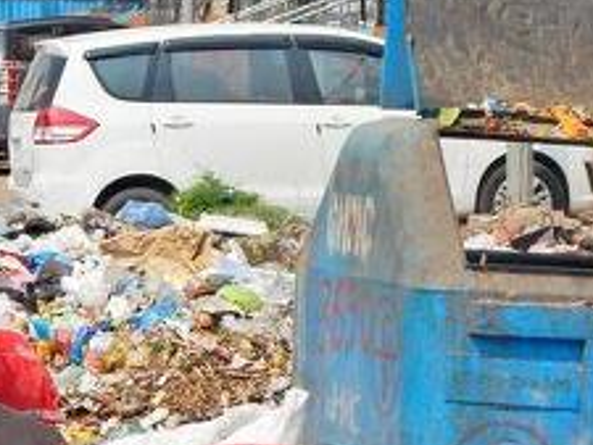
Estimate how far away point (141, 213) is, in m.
15.391
